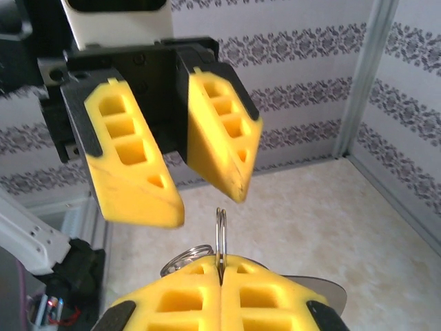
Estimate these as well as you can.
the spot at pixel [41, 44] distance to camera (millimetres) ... 181
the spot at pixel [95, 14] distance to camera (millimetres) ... 129
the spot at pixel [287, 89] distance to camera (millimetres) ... 730
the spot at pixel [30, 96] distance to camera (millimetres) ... 595
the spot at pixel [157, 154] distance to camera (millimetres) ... 105
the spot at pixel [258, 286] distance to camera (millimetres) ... 71
